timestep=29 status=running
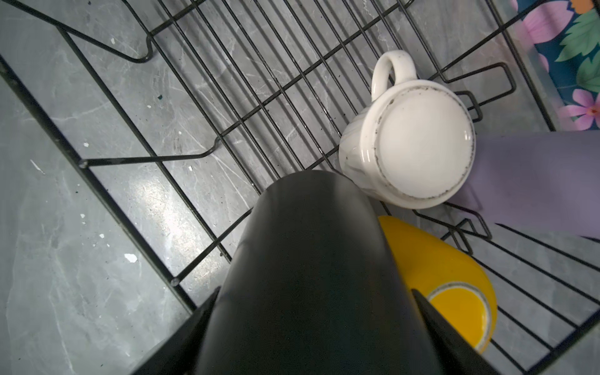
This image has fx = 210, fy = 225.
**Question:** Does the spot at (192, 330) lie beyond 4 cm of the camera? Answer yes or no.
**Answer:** Yes.

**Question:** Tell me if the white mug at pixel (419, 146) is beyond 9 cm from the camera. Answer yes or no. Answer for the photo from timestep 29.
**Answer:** Yes.

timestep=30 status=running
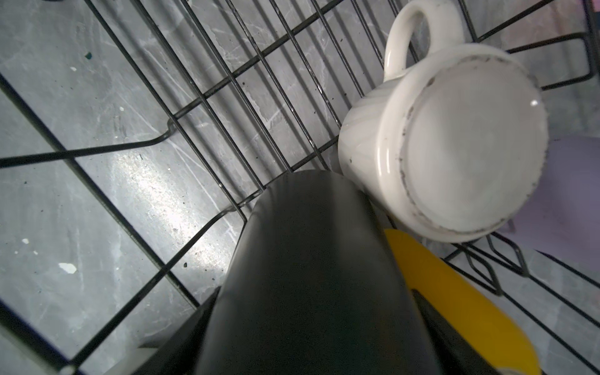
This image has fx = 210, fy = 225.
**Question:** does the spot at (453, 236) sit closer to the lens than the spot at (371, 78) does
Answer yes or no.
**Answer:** Yes.

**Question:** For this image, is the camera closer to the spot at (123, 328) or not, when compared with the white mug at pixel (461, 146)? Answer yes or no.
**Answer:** No.

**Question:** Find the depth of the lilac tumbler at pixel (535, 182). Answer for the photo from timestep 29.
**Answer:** Roughly 15.1 cm from the viewpoint.

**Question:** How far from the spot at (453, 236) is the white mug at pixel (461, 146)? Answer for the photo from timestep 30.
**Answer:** It's about 3.8 cm.

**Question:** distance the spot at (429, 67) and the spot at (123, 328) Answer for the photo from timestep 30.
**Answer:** Roughly 30.2 cm.

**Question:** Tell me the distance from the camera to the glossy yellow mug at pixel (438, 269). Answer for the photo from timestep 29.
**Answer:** Around 13.3 cm.

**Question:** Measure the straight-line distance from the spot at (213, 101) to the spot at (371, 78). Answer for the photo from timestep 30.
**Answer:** Somewhere around 13.6 cm.

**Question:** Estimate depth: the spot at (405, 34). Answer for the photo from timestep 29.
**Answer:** Roughly 24.5 cm from the viewpoint.

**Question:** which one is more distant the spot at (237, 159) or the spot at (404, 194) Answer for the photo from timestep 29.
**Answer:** The spot at (237, 159) lies farther out.

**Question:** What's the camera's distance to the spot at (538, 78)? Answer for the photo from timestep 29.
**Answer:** 28.0 cm or so.

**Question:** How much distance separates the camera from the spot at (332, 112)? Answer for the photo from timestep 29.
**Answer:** Close to 24.0 cm.

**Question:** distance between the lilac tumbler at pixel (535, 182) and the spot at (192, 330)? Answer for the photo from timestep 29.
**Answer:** About 22.2 cm, straight-line.

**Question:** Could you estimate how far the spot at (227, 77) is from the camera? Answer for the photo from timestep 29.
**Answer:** About 22.7 cm from the camera.

